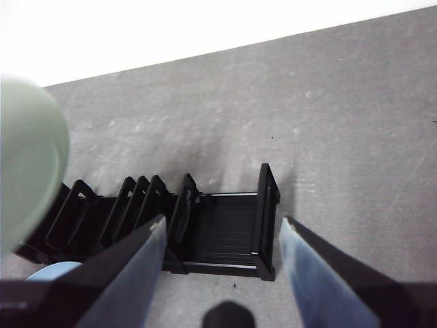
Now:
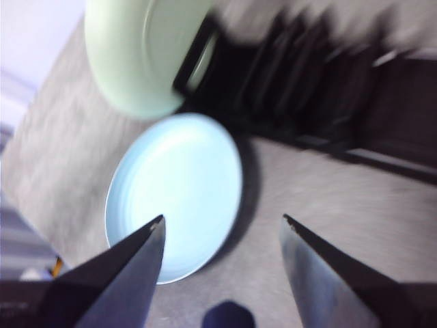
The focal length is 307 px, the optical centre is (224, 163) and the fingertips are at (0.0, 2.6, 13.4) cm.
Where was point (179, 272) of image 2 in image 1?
out of view
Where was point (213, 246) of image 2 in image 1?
out of view
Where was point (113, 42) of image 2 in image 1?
out of view
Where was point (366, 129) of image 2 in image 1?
[193, 247]
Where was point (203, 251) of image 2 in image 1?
out of view
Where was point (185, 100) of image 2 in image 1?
[58, 252]
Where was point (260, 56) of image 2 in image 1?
[117, 204]
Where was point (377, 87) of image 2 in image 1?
[198, 216]
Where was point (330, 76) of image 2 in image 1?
[170, 211]
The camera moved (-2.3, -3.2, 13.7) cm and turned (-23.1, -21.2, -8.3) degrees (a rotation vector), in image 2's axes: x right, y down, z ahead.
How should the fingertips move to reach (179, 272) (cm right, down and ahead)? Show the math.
In image 1: out of view, so can't triangulate
Depth by eye ≈ 32.0 cm
Right of the camera = (x - centre x) * depth / focal length = (179 - 224) * 32.0 / 307 = -4.7 cm
Down from the camera = (y - centre y) * depth / focal length = (272 - 163) * 32.0 / 307 = 11.4 cm
Offset = (right, down, depth) - fingertips = (-4.7, 11.4, 32.0) - (0.0, 2.6, 13.4) = (-4.7, 8.8, 18.6) cm
Is that point where the fingertips would close? no
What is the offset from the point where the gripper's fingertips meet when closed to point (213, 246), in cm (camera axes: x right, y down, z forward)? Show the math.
In image 1: out of view, so can't triangulate
Depth by eye ≈ 31.6 cm
Right of the camera = (x - centre x) * depth / focal length = (213 - 224) * 31.6 / 307 = -1.1 cm
Down from the camera = (y - centre y) * depth / focal length = (246 - 163) * 31.6 / 307 = 8.5 cm
Offset = (right, down, depth) - fingertips = (-1.1, 8.5, 31.6) - (0.0, 2.6, 13.4) = (-1.1, 5.9, 18.2) cm
Is that point where the fingertips would close? no
